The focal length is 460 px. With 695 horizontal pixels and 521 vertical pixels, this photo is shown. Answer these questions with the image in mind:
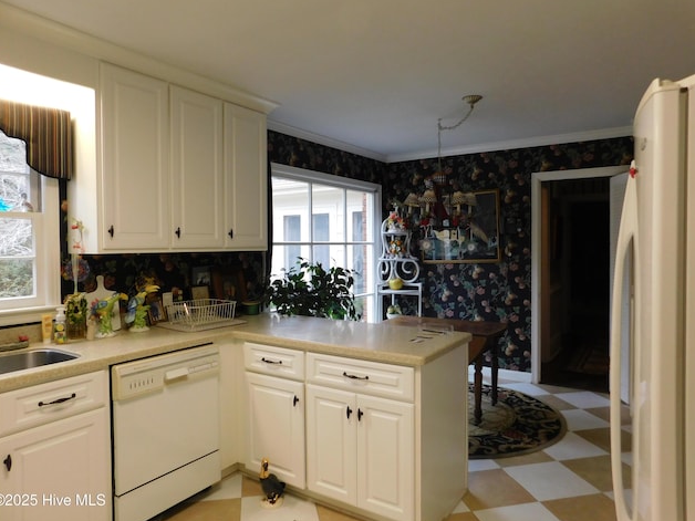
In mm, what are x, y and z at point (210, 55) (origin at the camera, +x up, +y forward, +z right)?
(1119, 2482, -747)

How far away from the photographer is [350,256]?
198 inches

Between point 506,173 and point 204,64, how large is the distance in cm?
326

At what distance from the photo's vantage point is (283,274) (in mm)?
4007

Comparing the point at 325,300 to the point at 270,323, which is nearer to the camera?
the point at 270,323

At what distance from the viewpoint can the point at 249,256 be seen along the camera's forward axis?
3.68 m

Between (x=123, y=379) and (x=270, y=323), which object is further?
(x=270, y=323)

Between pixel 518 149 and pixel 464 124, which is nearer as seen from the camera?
pixel 464 124

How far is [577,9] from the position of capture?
2.02 m

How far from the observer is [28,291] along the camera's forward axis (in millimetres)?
2492

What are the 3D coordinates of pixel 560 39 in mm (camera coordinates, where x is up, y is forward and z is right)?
(1121, 2303, 1078)

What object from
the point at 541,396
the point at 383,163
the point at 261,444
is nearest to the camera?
the point at 261,444

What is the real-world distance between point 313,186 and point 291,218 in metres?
0.47

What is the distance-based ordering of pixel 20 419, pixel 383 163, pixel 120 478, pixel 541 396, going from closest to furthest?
pixel 20 419 → pixel 120 478 → pixel 541 396 → pixel 383 163

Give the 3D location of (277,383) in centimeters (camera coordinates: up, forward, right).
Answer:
(-69, 256, -39)

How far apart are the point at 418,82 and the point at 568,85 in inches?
39.3

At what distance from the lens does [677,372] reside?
3.16 ft

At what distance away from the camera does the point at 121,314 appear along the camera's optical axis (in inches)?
109

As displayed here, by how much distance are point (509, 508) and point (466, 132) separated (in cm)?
307

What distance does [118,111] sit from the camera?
8.02 ft

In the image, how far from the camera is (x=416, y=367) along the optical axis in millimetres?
2087

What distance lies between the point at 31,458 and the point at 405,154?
14.5 feet

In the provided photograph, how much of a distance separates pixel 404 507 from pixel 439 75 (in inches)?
93.8
